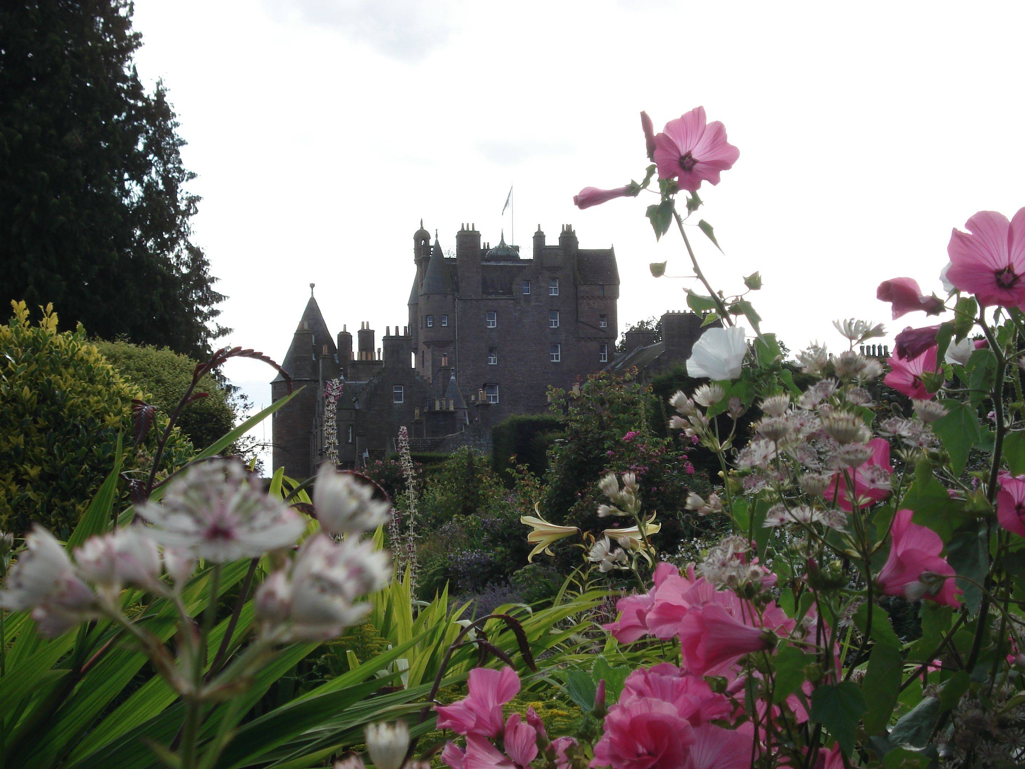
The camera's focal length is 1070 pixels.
Input: Distance of the magenta flower at x=916, y=564 from the lens in metres? A rough figure will do.
Output: Roughly 0.65 m.
